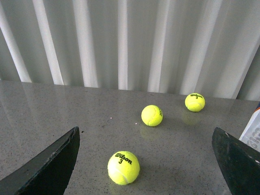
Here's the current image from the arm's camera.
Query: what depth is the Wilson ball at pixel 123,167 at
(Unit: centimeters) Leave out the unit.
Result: 32.1
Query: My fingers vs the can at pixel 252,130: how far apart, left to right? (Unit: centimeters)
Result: right by 22.6
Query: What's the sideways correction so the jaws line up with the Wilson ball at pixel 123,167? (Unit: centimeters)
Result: left by 2.1
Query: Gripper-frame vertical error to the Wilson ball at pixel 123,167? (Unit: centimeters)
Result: down by 20.8
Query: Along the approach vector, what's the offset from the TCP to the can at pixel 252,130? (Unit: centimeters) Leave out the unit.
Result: 15.8
